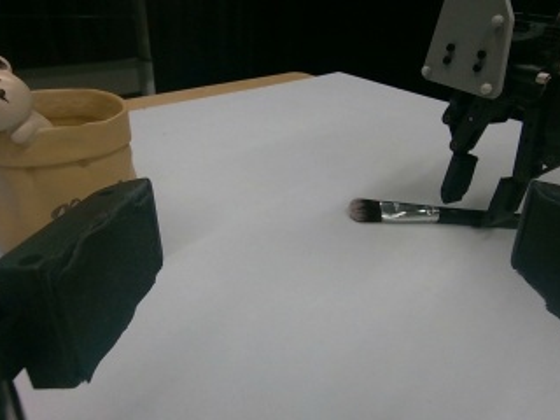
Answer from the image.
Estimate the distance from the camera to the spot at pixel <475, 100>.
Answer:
26.6 cm
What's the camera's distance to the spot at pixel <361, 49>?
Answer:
117.2 cm
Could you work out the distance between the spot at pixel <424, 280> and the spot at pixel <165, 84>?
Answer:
241.9 cm
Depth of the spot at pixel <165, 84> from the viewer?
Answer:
237.1 cm
